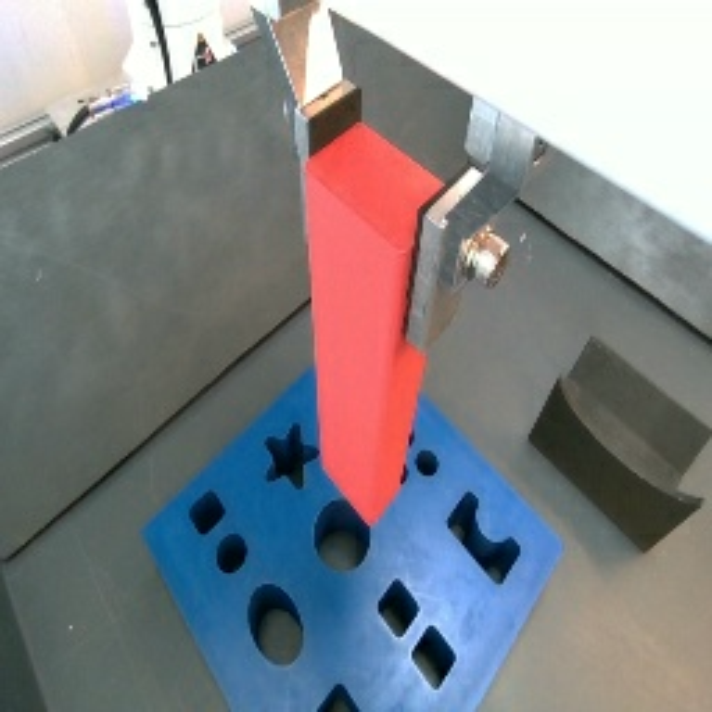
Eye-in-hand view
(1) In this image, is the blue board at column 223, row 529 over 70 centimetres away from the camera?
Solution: No
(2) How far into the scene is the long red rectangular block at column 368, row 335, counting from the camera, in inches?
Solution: 5.8 inches
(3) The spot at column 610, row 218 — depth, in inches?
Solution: 21.2 inches
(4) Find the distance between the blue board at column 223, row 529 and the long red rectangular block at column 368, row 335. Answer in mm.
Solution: 231 millimetres
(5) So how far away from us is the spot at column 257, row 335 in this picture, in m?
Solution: 0.469 metres
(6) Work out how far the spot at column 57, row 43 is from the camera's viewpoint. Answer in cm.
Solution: 67.0 centimetres
